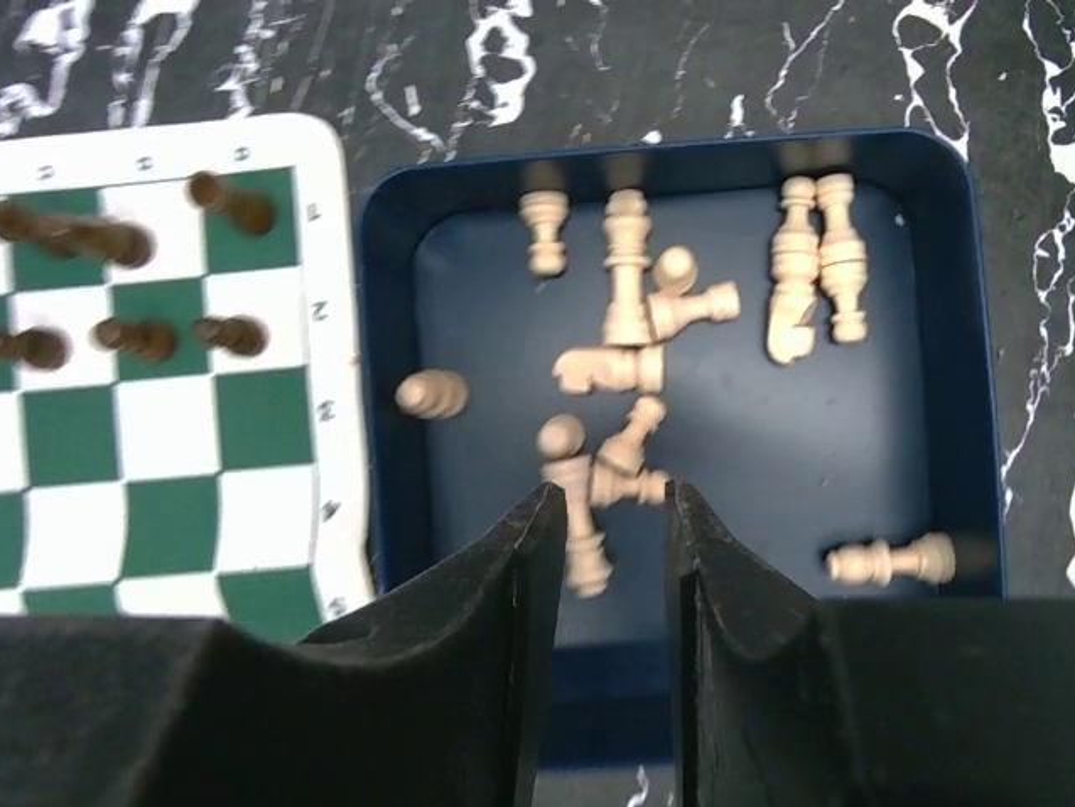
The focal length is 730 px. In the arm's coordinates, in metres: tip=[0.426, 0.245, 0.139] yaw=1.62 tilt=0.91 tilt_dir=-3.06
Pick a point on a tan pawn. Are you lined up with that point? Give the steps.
Tan pawn: pixel (842, 245)
Spot straight below the gripper: (636, 474)
Offset right in the image: about 0.072 m
Offset up in the image: about 0.078 m
Image right, in the arm's axes = (cos(yaw), sin(yaw)) = (cos(1.62), sin(1.62)) = (-0.049, 0.999)
Image up, in the arm's axes = (-sin(yaw), cos(yaw)) = (-0.999, -0.049)
Move = offset right * image right + offset up * image up = 0.072 * (-0.049, 0.999) + 0.078 * (-0.999, -0.049) = (-0.081, 0.068) m
Target = tip + move = (0.426, 0.245) + (-0.081, 0.068) = (0.345, 0.313) m
Length of the move = sqrt((-0.081)^2 + 0.068^2) = 0.106 m
Lined up (within 0.02 m)? 0.106 >= 0.02, so no
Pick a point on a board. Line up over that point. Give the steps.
Board: pixel (152, 485)
Spot straight below the gripper: (636, 474)
Offset right in the image: about -0.181 m
Offset up in the image: about -0.004 m
Image right, in the arm's axes = (cos(yaw), sin(yaw)) = (cos(1.62), sin(1.62)) = (-0.049, 0.999)
Image up, in the arm's axes = (-sin(yaw), cos(yaw)) = (-0.999, -0.049)
Move = offset right * image right + offset up * image up = -0.181 * (-0.049, 0.999) + (-0.004) * (-0.999, -0.049) = (0.013, -0.181) m
Target = tip + move = (0.426, 0.245) + (0.013, -0.181) = (0.439, 0.064) m
Length of the move = sqrt(0.013^2 + (-0.181)^2) = 0.181 m
Already lined up (within 0.02 m)? 0.181 >= 0.02, so no
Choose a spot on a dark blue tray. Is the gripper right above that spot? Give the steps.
Dark blue tray: pixel (837, 448)
Spot straight below the gripper: (636, 474)
Offset right in the image: about 0.073 m
Offset up in the image: about 0.008 m
Image right, in the arm's axes = (cos(yaw), sin(yaw)) = (cos(1.62), sin(1.62)) = (-0.049, 0.999)
Image up, in the arm's axes = (-sin(yaw), cos(yaw)) = (-0.999, -0.049)
Move = offset right * image right + offset up * image up = 0.073 * (-0.049, 0.999) + 0.008 * (-0.999, -0.049) = (-0.012, 0.073) m
Target = tip + move = (0.426, 0.245) + (-0.012, 0.073) = (0.414, 0.318) m
Length of the move = sqrt((-0.012)^2 + 0.073^2) = 0.074 m
Lined up (within 0.02 m)? 0.074 >= 0.02, so no
